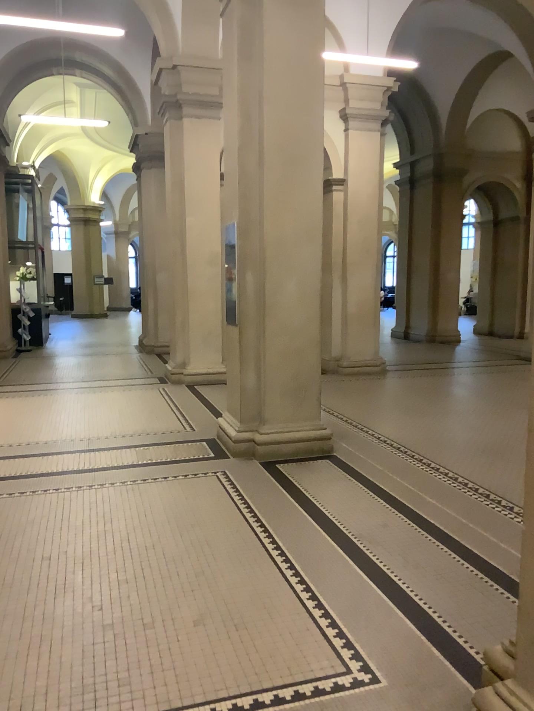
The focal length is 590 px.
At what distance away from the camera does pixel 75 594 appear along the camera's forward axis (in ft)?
9.47

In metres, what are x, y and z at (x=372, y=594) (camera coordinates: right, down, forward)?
(0.52, 1.21, 2.89)

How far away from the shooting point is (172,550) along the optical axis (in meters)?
3.36

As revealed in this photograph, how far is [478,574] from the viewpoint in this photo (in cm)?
309

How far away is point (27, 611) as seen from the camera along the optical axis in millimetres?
2750

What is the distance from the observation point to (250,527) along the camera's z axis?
3.67 meters

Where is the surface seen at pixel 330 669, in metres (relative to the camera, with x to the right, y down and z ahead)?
(0.26, 1.27, 2.34)

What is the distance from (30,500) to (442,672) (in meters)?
2.99

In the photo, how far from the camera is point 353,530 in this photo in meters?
3.63

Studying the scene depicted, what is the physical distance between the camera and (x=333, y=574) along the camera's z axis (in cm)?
308

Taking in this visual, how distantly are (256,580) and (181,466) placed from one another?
1962 mm

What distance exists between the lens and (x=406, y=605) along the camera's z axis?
2.80 m

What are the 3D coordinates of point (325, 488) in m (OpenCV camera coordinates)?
(0.44, 1.04, 4.36)

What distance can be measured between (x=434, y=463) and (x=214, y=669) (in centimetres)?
300

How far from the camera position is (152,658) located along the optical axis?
94.6 inches
